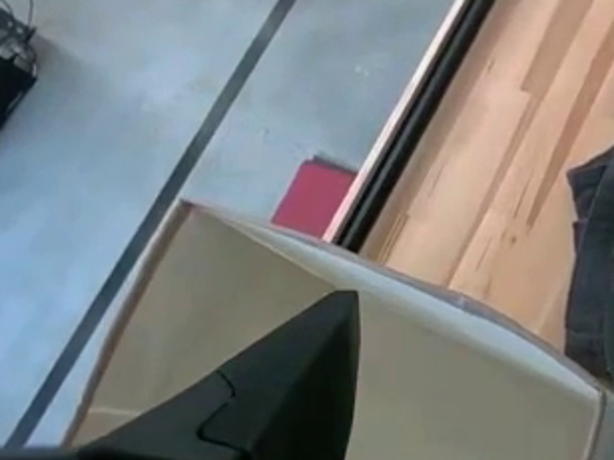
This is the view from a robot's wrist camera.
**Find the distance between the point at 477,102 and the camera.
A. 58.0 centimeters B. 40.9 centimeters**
A.

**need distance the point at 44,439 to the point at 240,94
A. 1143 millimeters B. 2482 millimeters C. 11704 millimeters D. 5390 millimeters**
A.

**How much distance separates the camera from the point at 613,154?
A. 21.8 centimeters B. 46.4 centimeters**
B.

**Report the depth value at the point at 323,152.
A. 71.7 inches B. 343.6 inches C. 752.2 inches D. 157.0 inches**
A.

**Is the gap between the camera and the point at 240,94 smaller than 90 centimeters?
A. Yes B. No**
B.

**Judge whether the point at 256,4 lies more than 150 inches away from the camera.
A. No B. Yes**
A.

